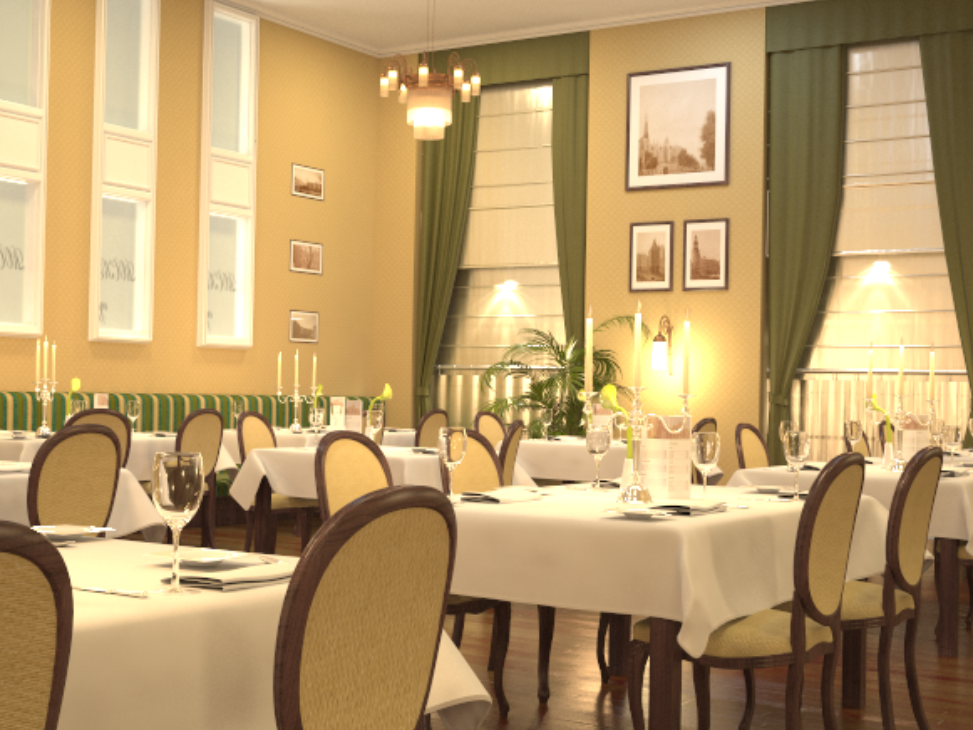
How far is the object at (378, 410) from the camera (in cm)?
829.7
